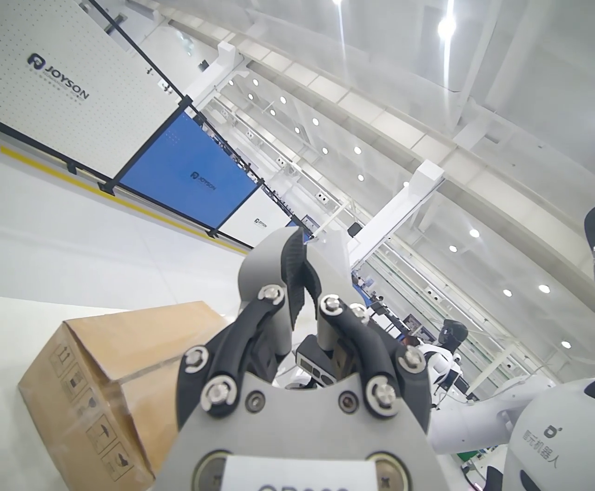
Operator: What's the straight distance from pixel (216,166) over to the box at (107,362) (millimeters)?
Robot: around 2732mm
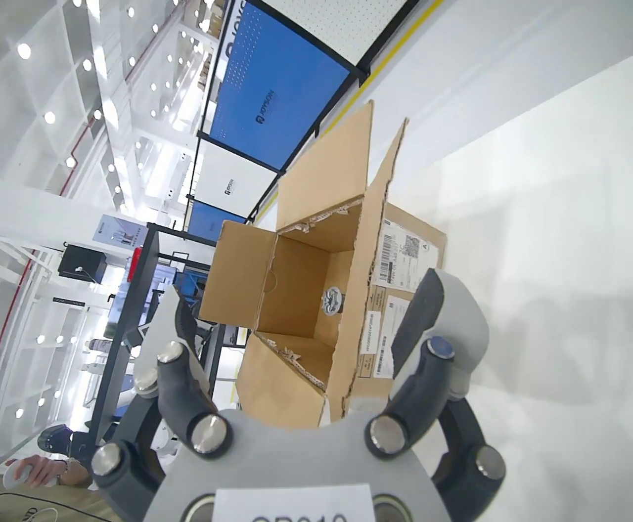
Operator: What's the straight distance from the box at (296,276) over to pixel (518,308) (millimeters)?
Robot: around 402mm
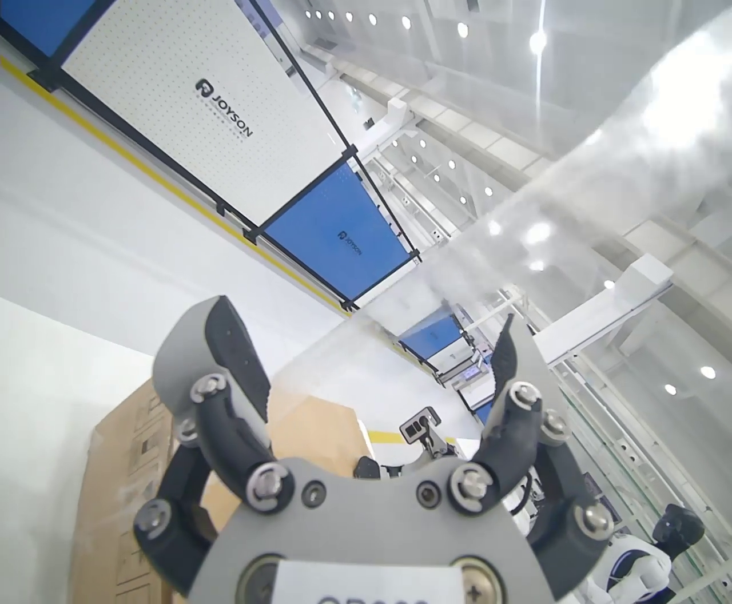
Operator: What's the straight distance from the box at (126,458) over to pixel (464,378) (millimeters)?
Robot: around 7278mm
